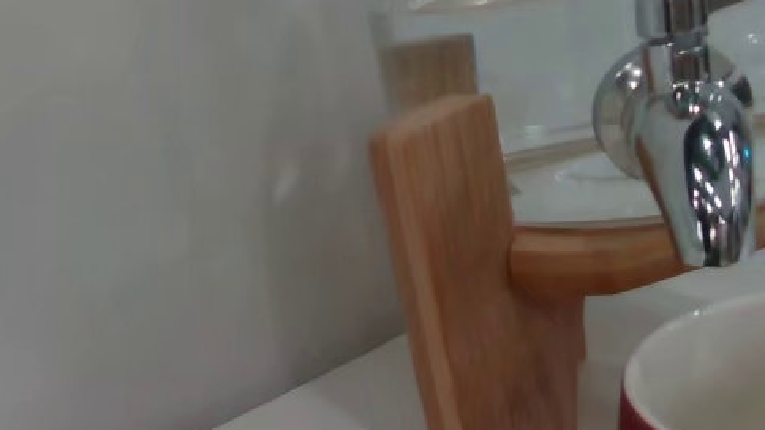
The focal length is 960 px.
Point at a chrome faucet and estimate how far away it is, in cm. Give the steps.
Position in the image: (689, 158)
Opposite edges: (595, 99), (751, 106)
Size in the image = √((751 − 595)² + (106 − 99)²) = 156 px
Real size ≈ 3.4 cm
Depth = focal length × real size ÷ size in the image = 960 × 3.4 ÷ 156 = 20.9 cm
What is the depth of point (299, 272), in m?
0.432
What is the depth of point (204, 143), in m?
0.395
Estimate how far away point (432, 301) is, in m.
0.237
